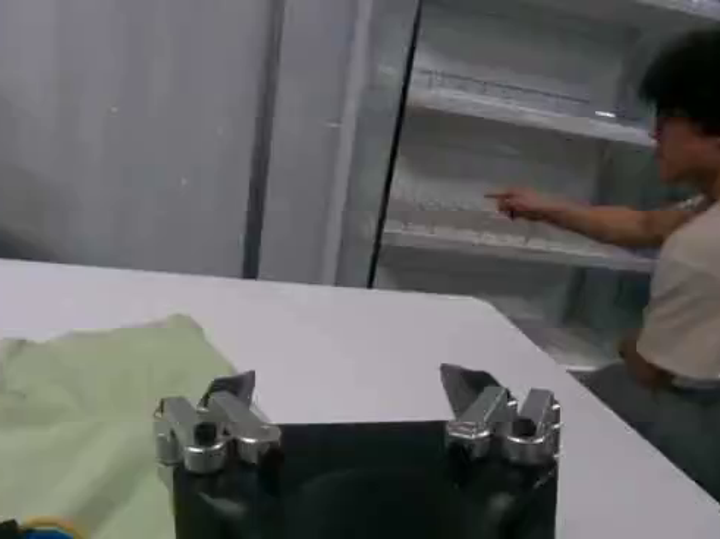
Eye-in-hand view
Of the shirt at x=53, y=418 and point x=62, y=514, which has the smaller depth?
=> point x=62, y=514
Please identify which of point x=357, y=196 and point x=126, y=470 is nearest the camera.
=> point x=126, y=470
I need to know which of point x=81, y=309 and point x=480, y=25 is farther from the camera.
=> point x=480, y=25
How far does point x=357, y=196 sit from the shirt at x=53, y=418? Use centimeters. Leave out the unit.
=> 123.2
From the camera's point of view, is point x=294, y=322 more than 20 cm away?
=> Yes.
